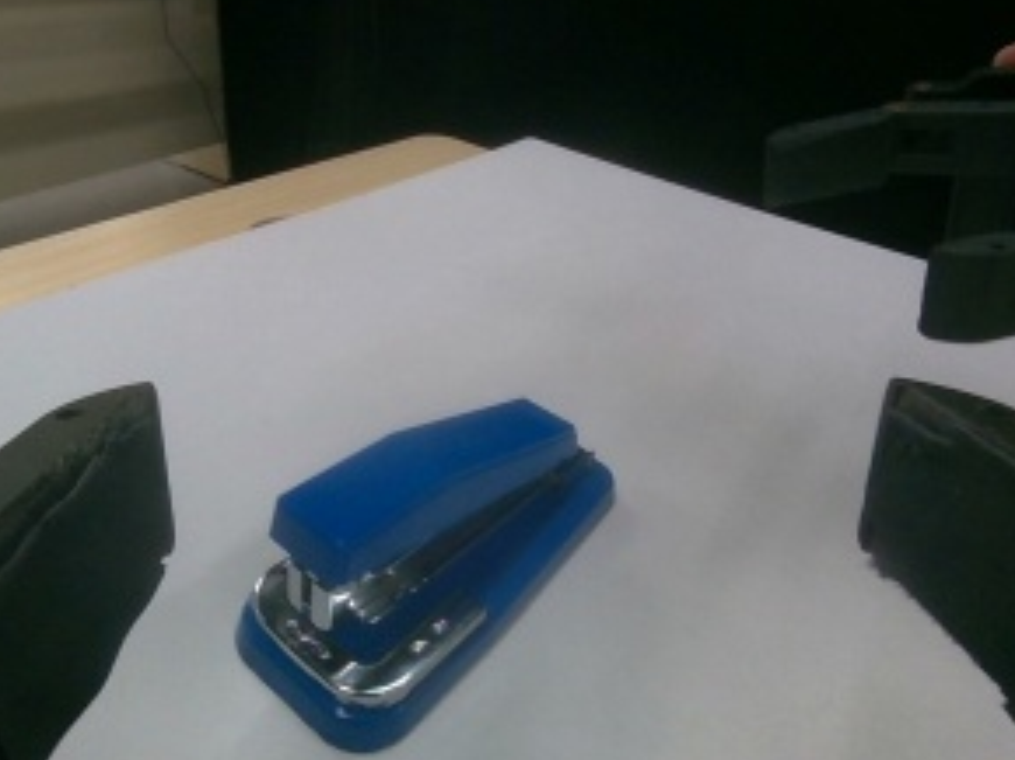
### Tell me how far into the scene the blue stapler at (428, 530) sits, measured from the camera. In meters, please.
0.195 meters

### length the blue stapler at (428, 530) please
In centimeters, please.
11.3 centimeters

